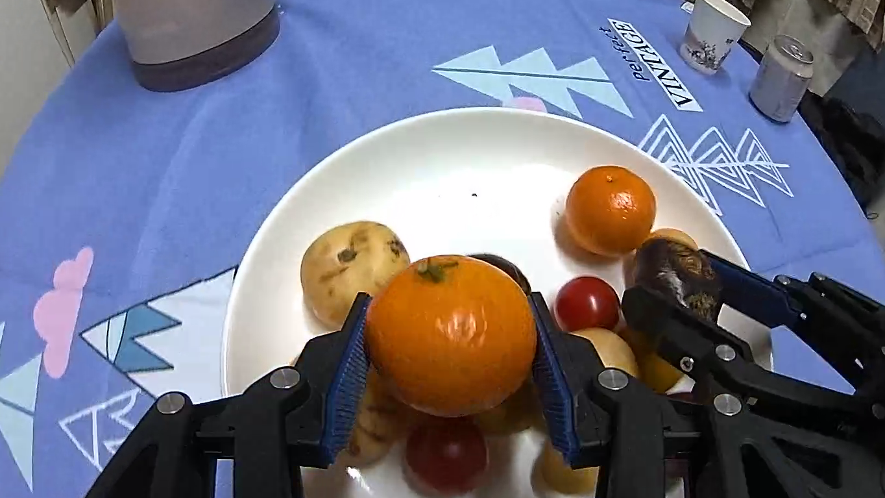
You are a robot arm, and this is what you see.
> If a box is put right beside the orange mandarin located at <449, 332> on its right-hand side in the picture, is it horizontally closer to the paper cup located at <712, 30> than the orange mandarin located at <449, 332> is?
Yes
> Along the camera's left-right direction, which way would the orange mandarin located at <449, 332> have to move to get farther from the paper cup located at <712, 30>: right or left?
Left
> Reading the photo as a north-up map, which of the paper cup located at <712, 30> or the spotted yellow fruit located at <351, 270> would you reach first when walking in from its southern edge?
The spotted yellow fruit
